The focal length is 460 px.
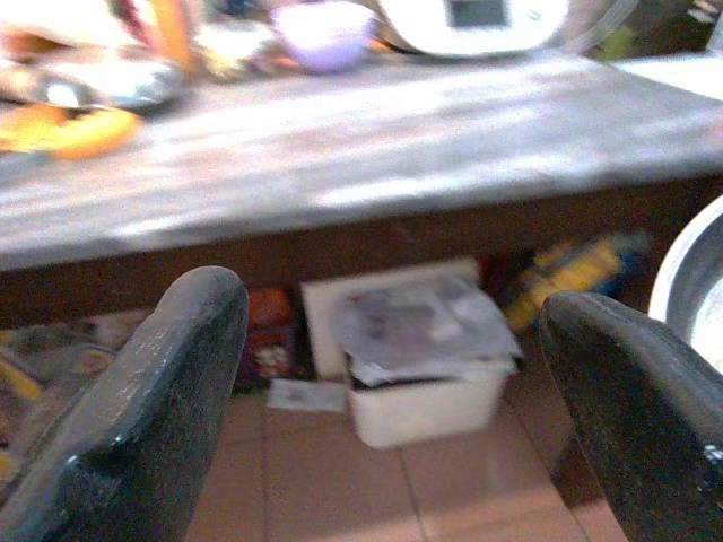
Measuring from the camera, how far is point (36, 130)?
441 millimetres

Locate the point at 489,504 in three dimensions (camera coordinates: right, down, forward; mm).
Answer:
(226, 426, 834)

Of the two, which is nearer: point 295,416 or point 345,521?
point 345,521

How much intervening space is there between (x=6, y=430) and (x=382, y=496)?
2.230 feet

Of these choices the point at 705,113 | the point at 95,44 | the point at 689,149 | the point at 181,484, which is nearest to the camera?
the point at 181,484

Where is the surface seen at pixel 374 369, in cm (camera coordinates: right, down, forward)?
(1.5, 16.7, 77.6)

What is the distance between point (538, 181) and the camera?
1.138 feet

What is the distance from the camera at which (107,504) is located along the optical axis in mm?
54

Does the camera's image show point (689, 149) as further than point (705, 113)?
No

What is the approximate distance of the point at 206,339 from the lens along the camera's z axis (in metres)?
0.075

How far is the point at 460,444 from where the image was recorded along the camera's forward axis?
0.916 metres

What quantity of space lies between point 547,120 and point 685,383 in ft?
1.385

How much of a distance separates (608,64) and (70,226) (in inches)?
25.51

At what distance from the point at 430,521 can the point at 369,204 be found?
0.703 m

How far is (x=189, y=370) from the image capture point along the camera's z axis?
69 mm

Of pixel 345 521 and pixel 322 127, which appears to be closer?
pixel 322 127

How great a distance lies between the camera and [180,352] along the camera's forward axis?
0.067 m

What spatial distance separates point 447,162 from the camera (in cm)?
36.4

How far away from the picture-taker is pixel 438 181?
338mm

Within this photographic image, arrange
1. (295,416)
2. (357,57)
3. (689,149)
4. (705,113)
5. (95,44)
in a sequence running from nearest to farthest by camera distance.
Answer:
(689,149)
(705,113)
(95,44)
(357,57)
(295,416)

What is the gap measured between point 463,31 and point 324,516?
834 mm

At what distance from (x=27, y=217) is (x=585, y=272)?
2.586 feet

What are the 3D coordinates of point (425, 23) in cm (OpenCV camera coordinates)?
(8.4, -35.2, 64.8)
